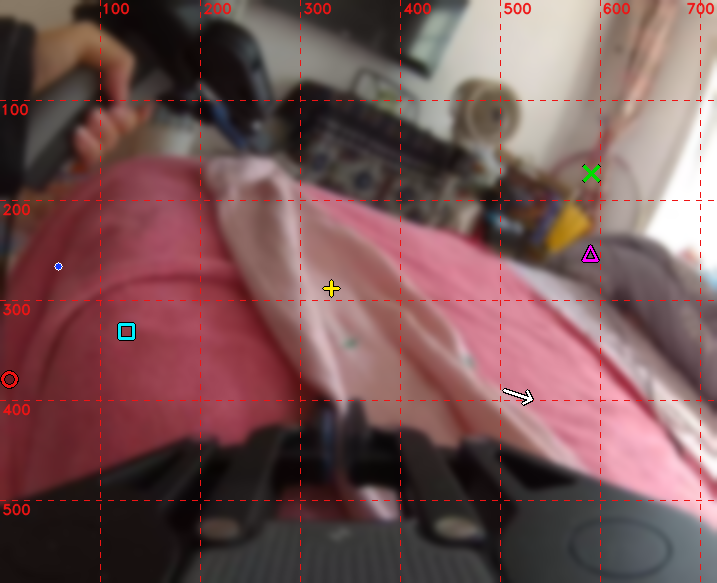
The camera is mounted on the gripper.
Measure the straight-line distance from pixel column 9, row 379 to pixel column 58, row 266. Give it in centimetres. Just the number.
7.4

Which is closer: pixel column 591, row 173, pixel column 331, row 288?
pixel column 331, row 288

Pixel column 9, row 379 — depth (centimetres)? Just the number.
13.9

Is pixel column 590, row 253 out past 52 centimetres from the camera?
yes

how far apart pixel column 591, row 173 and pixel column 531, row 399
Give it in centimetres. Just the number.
251.3

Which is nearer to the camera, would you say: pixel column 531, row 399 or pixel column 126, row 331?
pixel column 126, row 331

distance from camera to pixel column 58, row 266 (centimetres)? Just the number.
18.6

